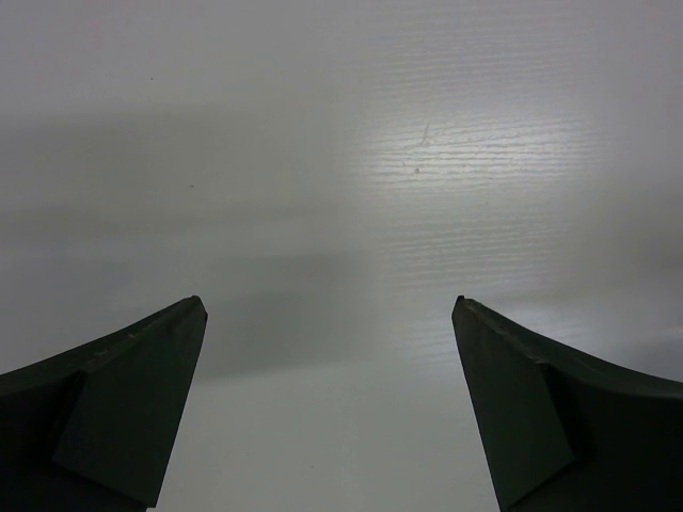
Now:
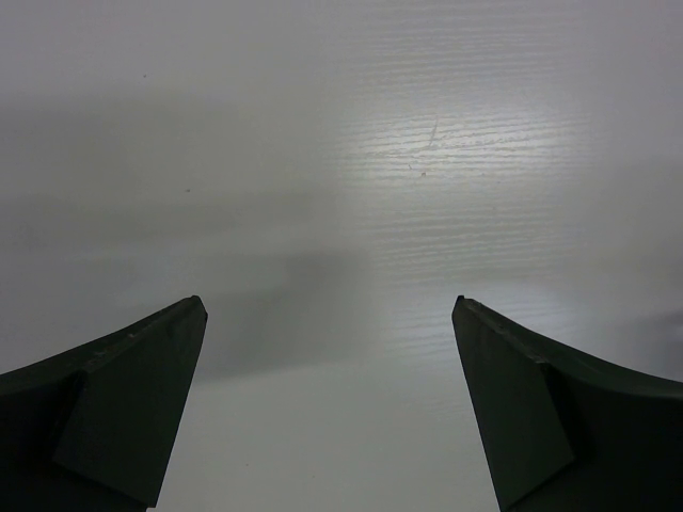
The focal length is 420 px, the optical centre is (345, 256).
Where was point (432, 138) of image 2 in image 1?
[425, 135]
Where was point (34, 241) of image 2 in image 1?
[50, 233]
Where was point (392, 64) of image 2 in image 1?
[385, 65]
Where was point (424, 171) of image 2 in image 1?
[417, 167]
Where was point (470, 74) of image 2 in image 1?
[460, 73]
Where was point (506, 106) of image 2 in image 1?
[497, 104]
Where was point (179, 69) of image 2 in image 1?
[185, 72]
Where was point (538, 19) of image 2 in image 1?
[526, 21]
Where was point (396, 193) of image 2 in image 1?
[390, 188]
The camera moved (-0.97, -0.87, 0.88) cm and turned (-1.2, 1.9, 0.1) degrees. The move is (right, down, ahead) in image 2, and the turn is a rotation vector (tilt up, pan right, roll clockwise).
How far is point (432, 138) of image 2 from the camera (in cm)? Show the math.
Match in image 1: (425, 135)
Lens distortion: small
Without the rotation = (425, 135) rotated by (1.2, -1.9, -0.1) degrees = (411, 126)
Shift in x = 411 - 432 = -21 px
Pixels from centre = 411 - 345 = 66 px
Depth = (focal length * move right - pixels from centre * move ahead) / shift = (420 * (-0.97) - 66 * 0.88) / (-21) = (-407.4 - 58.08) / (-21) = -465.48 / (-21) = 22.2 cm
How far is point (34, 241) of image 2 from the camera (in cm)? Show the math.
Match in image 1: (50, 233)
Lens distortion: small
Without the rotation = (50, 233) rotated by (1.2, -1.9, -0.1) degrees = (28, 224)
Shift in y = 224 - 241 = -17 px
Pixels from centre = 224 - 256 = -32 px
Depth = (focal length * move down - pixels from centre * move ahead) / shift = (420 * (-0.87) - (-32) * 0.88) / (-17) = (-365.4 - (-28.16)) / (-17) = -337.24 / (-17) = 19.8 cm
